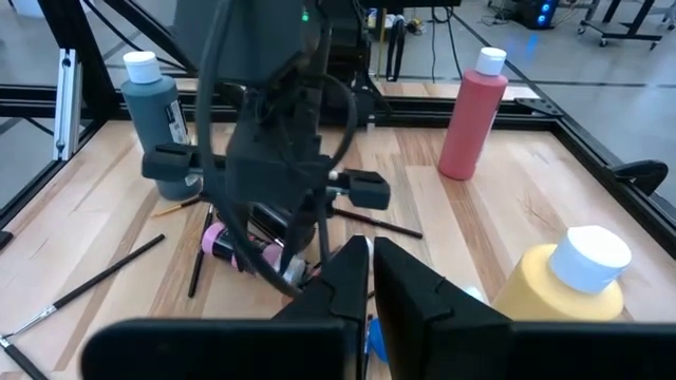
- What's the camera's distance to the point at [420, 272] (cm)? Number only.
= 7.9
- Give the 3D distance separating the point at [661, 119] and the point at [268, 100]. In cm, please. Number only.
= 339.8
- Give the depth of the point at [361, 88] relative to the camera. In cm, please. Number only.
= 54.8
- Give the depth of the point at [21, 304] relative to the camera. In cm, please. Number only.
= 29.6
- quick q: the point at [268, 100] under 50 centimeters from the cam?
= Yes.
- How much farther into the scene does the point at [661, 119] lie than the point at [447, 173] (cm)? Number only.
= 206.5
- What's the distance from my viewpoint to the point at [428, 137] (cm)? Number only.
= 54.1
